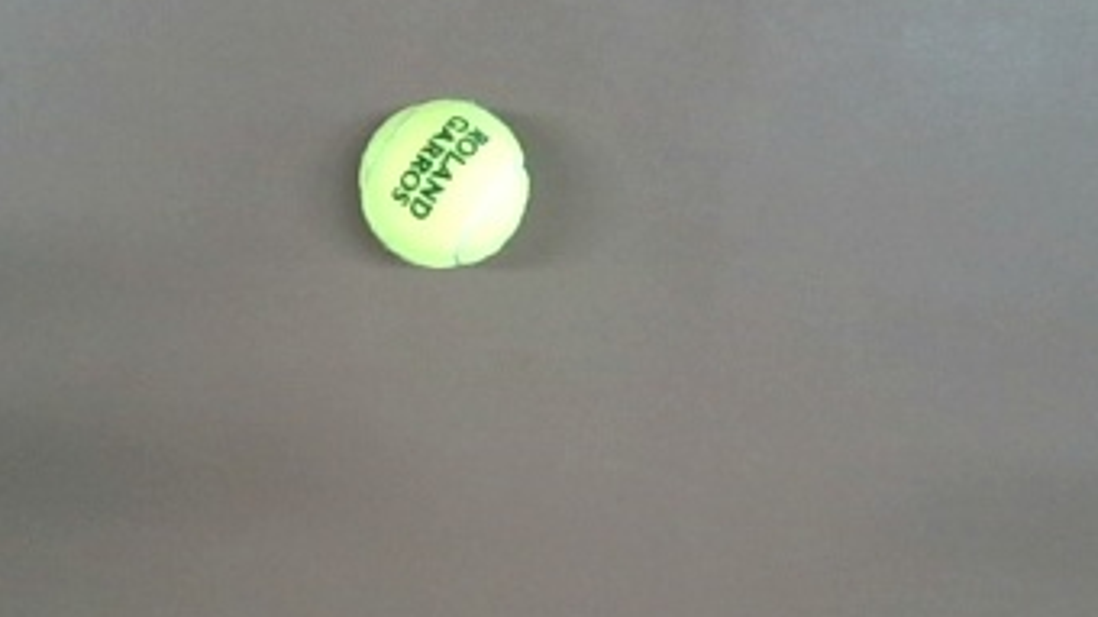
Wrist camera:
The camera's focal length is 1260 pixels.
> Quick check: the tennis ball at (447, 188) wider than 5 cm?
yes
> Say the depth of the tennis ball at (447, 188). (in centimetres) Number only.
48.4
